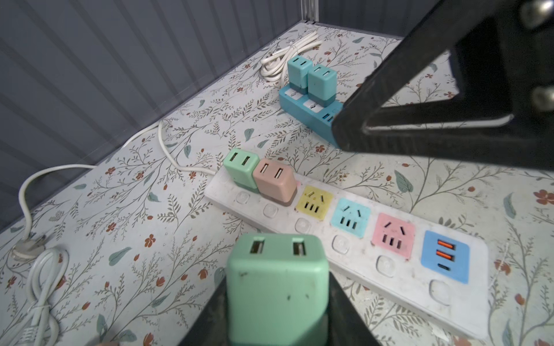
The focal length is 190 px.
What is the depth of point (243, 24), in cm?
50.9
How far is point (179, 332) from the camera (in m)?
0.207
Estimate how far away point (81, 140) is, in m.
0.392
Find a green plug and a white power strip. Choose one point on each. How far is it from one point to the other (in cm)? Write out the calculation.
Green plug: pixel (241, 161), depth ≈ 21.9 cm
White power strip: pixel (451, 302), depth ≈ 15.8 cm
Difference across the image ≈ 21.2 cm
Depth difference = 21.9 − 15.8 = 6.1 cm
Total distance = √(difference across the image² + depth difference²) = √(21.2² + 6.1²) = 22.1 cm
